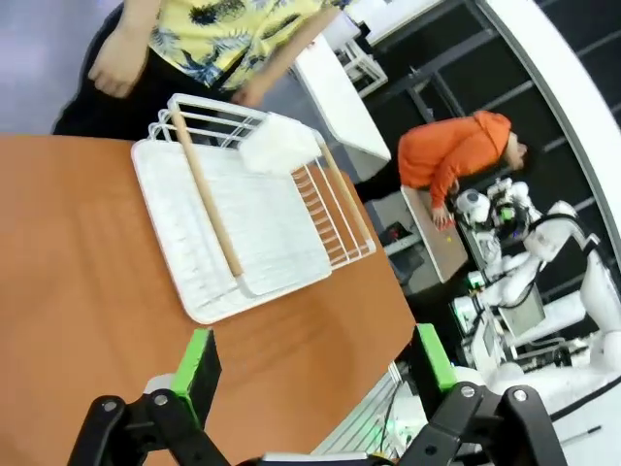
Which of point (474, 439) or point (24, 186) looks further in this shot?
point (24, 186)

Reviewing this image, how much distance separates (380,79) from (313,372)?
10.916 ft

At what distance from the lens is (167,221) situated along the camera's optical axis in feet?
1.716

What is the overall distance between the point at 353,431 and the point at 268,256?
1.483ft

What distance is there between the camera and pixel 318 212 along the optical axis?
36.40 inches

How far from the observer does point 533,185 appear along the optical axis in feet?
10.148

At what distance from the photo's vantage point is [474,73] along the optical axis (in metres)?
3.248

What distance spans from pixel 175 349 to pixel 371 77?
353.4 cm

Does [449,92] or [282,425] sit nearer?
[282,425]

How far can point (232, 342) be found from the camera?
0.523 metres

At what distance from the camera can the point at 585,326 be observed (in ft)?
9.548

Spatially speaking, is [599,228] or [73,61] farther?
[599,228]

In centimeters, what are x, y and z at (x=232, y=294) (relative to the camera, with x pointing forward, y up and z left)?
(56.5, -9.3, 12.8)

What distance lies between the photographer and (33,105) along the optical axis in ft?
3.770

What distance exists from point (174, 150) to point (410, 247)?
5.486 ft

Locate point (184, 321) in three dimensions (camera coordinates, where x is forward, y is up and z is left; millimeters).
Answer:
(471, -119, 179)

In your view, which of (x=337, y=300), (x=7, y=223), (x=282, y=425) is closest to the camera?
(x=7, y=223)

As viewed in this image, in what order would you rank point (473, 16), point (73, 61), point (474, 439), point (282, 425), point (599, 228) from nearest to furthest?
point (474, 439) → point (282, 425) → point (73, 61) → point (599, 228) → point (473, 16)

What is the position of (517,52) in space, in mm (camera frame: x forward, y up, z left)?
(2928, 1979, -2217)

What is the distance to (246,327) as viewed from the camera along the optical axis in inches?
22.10

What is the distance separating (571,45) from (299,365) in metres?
4.037

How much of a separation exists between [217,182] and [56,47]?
1642mm

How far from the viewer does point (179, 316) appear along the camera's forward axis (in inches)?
18.44
